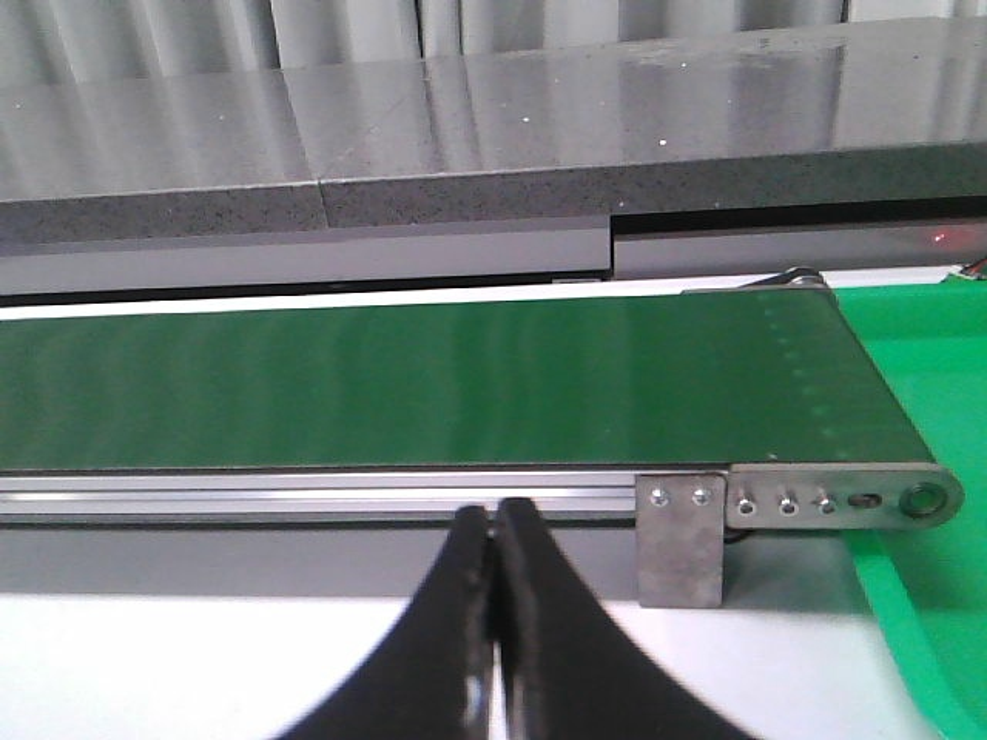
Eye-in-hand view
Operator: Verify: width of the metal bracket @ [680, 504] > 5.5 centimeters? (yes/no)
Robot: no
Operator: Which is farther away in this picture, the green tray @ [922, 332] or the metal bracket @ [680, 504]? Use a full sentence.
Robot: Given the green tray @ [922, 332] and the metal bracket @ [680, 504], the farther one from the lens is the green tray.
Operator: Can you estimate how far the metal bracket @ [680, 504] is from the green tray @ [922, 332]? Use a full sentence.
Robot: Going straight from the green tray @ [922, 332] to the metal bracket @ [680, 504] covers 26.8 centimeters.
